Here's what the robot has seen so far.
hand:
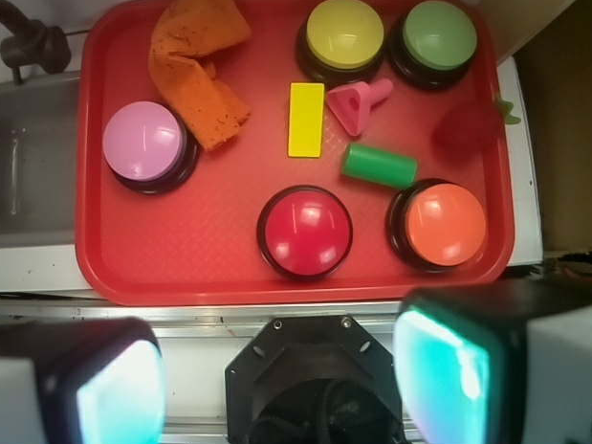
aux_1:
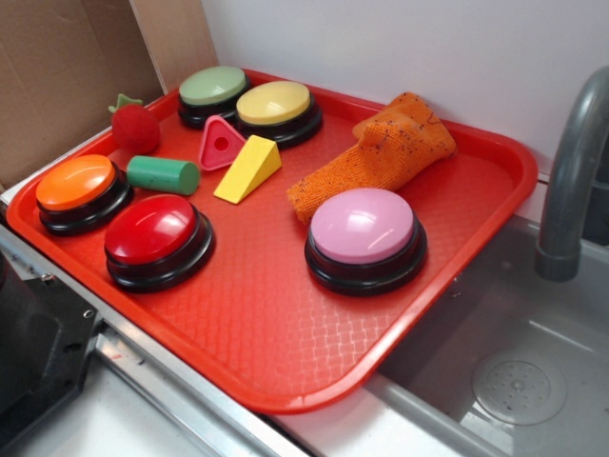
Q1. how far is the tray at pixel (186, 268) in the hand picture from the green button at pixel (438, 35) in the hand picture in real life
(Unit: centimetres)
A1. 31.9 cm

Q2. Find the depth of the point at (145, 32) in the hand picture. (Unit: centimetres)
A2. 30.7 cm

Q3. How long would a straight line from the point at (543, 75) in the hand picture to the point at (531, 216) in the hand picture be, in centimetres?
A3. 14.4 cm

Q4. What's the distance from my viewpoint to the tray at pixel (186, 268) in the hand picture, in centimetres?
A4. 29.0 cm

